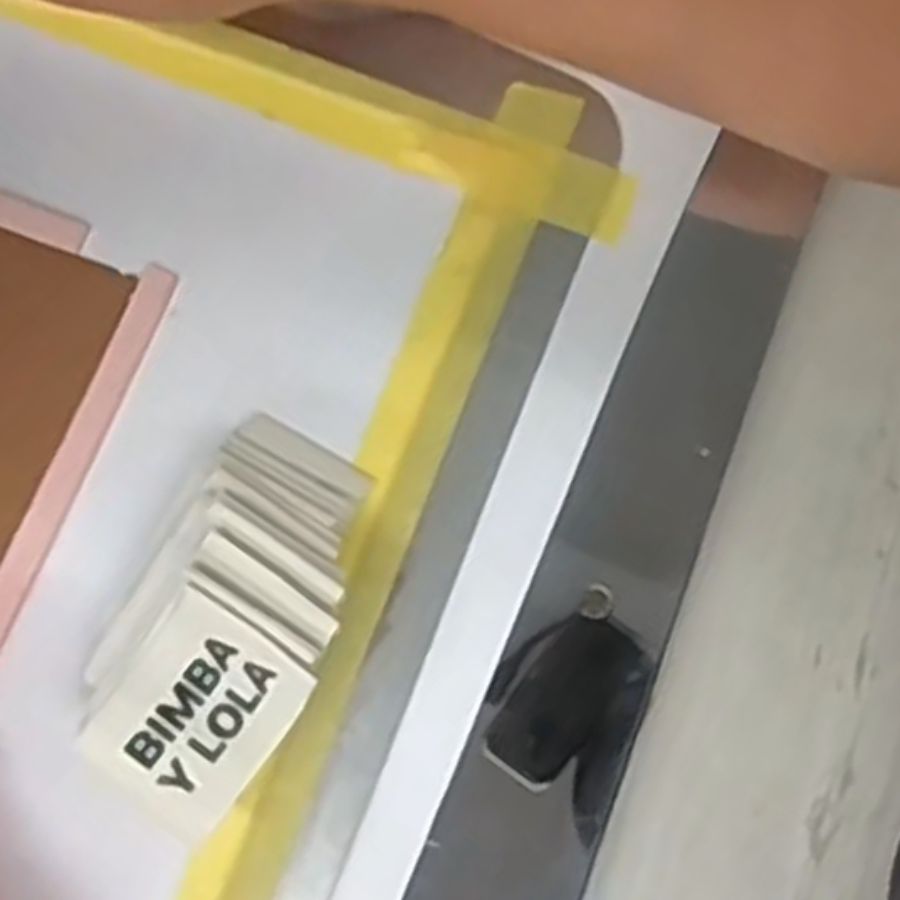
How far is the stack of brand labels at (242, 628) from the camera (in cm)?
31.8
